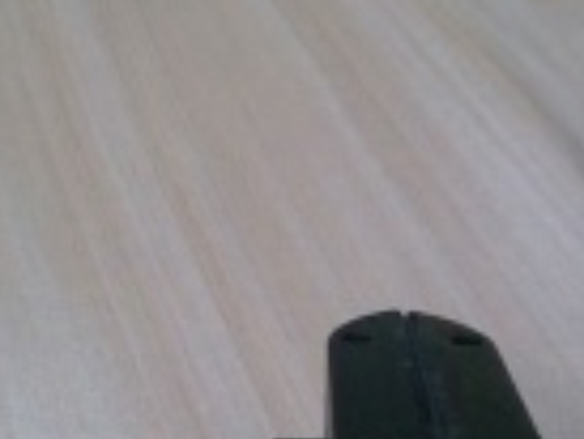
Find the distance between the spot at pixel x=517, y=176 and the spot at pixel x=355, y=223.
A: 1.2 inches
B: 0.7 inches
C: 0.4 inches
A
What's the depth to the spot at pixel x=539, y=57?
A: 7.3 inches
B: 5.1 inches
A
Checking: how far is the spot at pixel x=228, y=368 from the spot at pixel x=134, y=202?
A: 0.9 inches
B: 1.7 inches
B
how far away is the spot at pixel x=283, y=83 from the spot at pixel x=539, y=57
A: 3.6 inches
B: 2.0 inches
B
